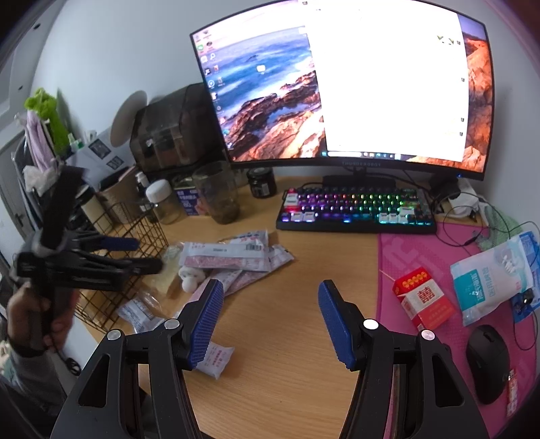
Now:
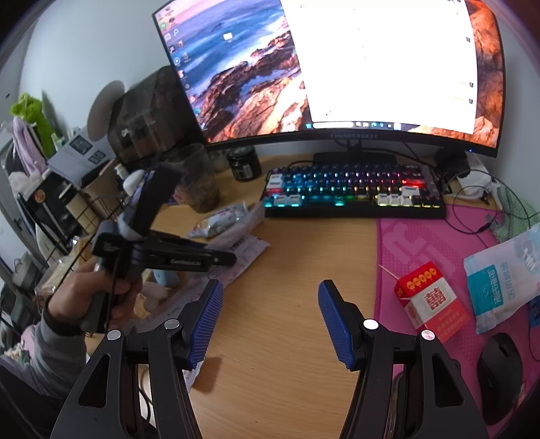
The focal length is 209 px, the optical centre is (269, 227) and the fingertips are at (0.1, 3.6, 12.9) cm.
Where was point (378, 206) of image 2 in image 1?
[379, 223]
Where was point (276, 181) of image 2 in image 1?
[293, 199]
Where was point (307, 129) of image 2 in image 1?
[322, 156]
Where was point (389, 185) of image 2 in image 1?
[389, 206]
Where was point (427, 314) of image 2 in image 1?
[420, 307]
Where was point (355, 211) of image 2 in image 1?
[360, 228]
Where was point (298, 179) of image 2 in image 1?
[311, 199]
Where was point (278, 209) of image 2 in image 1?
[294, 224]
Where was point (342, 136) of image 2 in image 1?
[351, 164]
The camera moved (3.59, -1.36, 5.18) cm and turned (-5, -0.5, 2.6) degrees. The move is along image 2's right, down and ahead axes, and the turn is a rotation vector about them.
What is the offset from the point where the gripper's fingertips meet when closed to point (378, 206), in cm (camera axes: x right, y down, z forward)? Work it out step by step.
Same point in image 1: (379, 223)
Lens distortion: too large to triangulate
Estimated depth ≈ 27.4 cm
Right of the camera ≈ 15.9 cm
Down from the camera ≈ -3.0 cm
From the fingertips = (right, down, depth) - fingertips = (15.9, -3.0, 27.4) - (0.1, 3.6, 12.9) = (15.8, -6.6, 14.5) cm
Would closing now pinch that exact spot? no
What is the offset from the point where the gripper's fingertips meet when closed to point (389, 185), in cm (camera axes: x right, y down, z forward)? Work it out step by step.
Same point in image 1: (389, 206)
Lens distortion: too large to triangulate
Estimated depth ≈ 28.3 cm
Right of the camera ≈ 18.8 cm
Down from the camera ≈ -6.5 cm
From the fingertips = (right, down, depth) - fingertips = (18.8, -6.5, 28.3) - (0.1, 3.6, 12.9) = (18.7, -10.1, 15.4) cm
Would closing now pinch that exact spot? no
